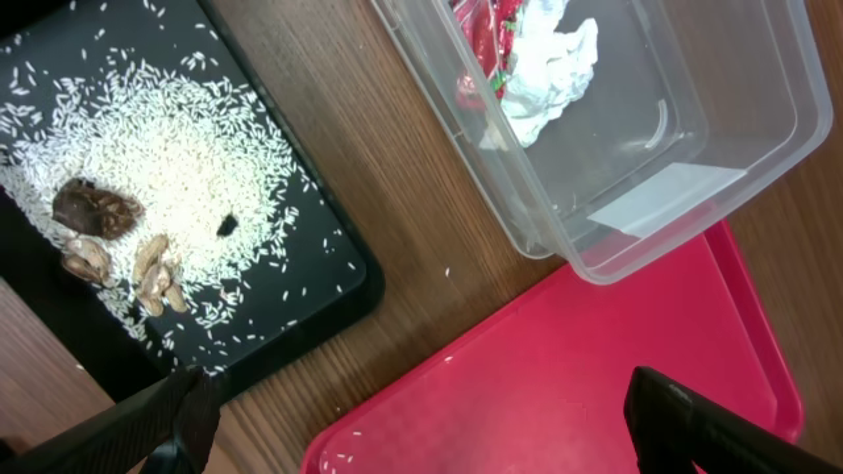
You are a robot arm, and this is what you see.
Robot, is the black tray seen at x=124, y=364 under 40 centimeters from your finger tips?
Yes
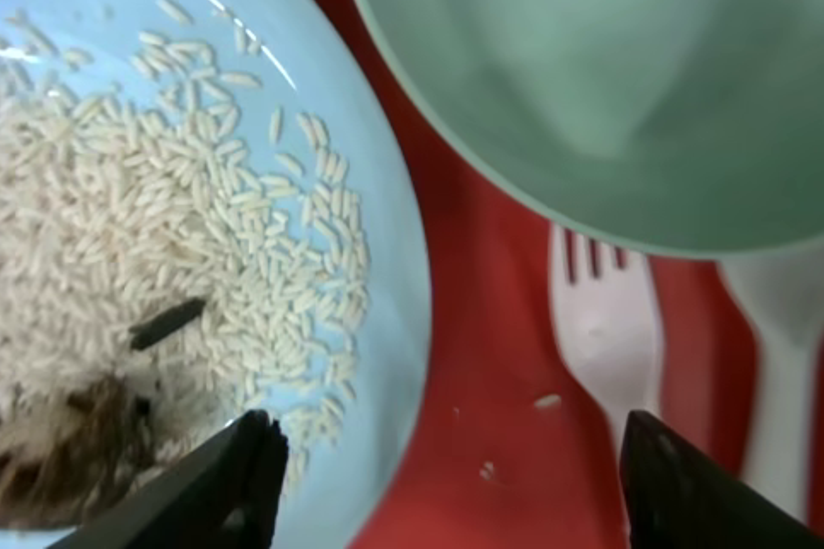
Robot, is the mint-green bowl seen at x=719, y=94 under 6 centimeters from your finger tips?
No
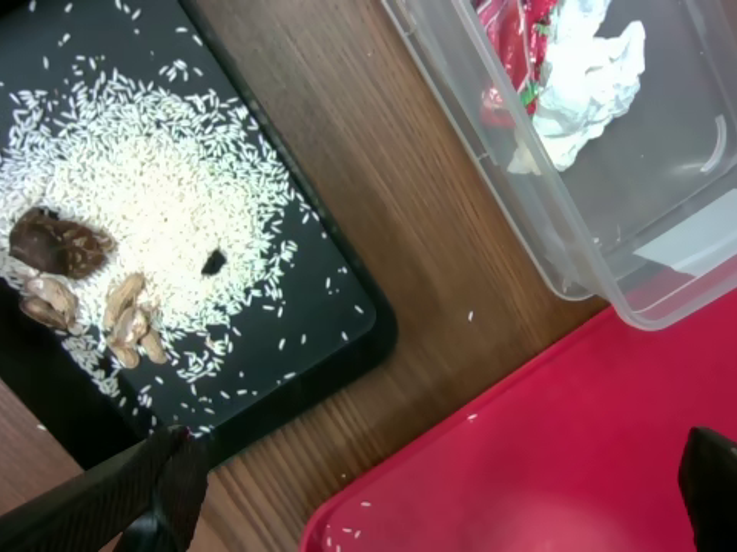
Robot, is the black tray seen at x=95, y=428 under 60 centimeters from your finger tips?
Yes
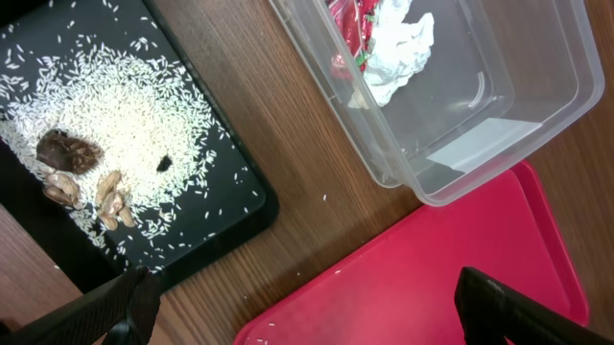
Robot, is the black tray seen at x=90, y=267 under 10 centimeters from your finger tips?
No
